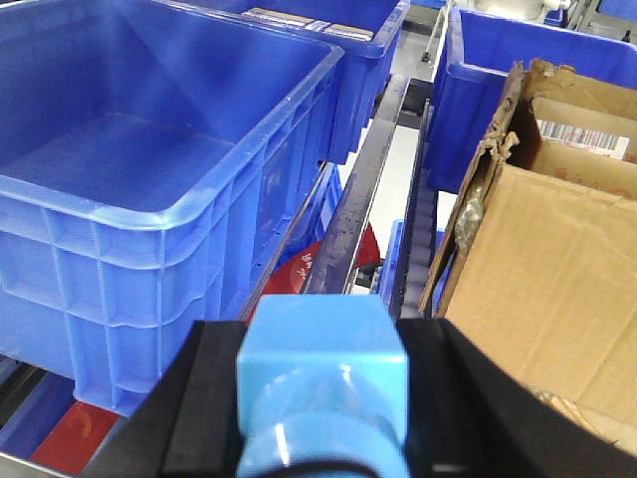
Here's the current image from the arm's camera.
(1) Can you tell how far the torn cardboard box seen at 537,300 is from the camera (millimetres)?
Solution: 320
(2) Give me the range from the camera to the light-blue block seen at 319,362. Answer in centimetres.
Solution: 9.0
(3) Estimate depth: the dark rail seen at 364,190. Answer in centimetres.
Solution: 57.5
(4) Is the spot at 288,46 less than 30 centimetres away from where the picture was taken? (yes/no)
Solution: No.
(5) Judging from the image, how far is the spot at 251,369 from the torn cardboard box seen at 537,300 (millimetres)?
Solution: 277
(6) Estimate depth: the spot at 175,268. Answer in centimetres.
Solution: 28.1
